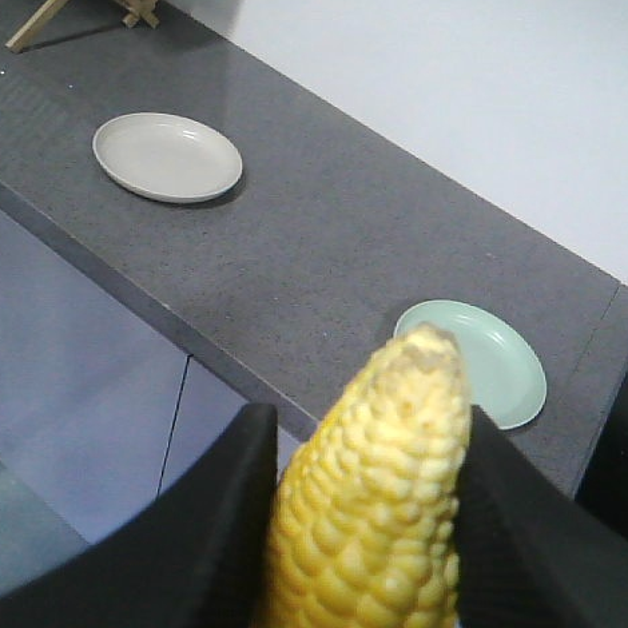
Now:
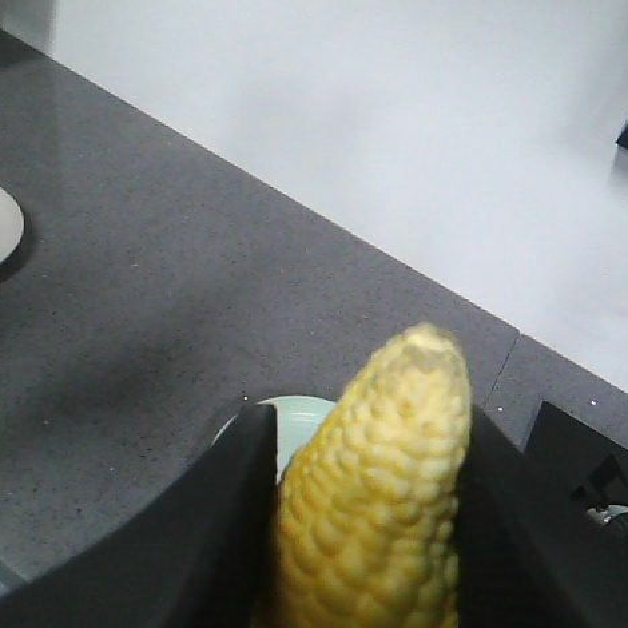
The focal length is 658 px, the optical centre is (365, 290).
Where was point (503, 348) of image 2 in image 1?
[607, 292]
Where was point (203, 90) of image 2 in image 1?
[362, 70]
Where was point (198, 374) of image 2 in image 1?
[374, 282]
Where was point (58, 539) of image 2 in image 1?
[297, 373]
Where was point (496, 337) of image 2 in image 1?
[601, 283]
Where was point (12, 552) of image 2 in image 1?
[268, 376]
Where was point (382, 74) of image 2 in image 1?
[522, 58]
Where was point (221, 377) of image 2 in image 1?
[391, 286]
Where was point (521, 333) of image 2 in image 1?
[622, 283]
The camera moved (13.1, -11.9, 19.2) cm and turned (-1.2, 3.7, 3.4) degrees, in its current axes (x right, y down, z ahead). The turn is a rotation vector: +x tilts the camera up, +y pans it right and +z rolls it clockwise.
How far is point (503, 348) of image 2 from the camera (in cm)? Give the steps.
Match in image 1: (607, 292)
Lens distortion: small
With the camera's turn undone = (607, 292) rotated by (1.2, -3.7, -3.4) degrees = (559, 266)
Parallax in y = 266 - 348 = -82 px
Pixels from centre = 266 - 290 = -24 px
Depth = (focal length * move down - pixels from centre * move ahead) / parallax = (658 * (-11.9) - (-24) * 19.2) / (-82) = (-7830.2 - (-460.8)) / (-82) = -7369.4 / (-82) = 89.9 cm
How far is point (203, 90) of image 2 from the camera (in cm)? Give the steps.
Match in image 1: (362, 70)
Lens distortion: small
With the camera's turn undone = (362, 70) rotated by (1.2, -3.7, -3.4) degrees = (306, 56)
Parallax in x = 306 - 203 = 103 px
Pixels from centre = 306 - 365 = -59 px
Depth = (focal length * move right - pixels from centre * move ahead) / parallax = (658 * 13.1 - (-59) * 19.2) / 103 = (8619.8 - (-1132.8)) / 103 = 9752.6 / 103 = 94.7 cm
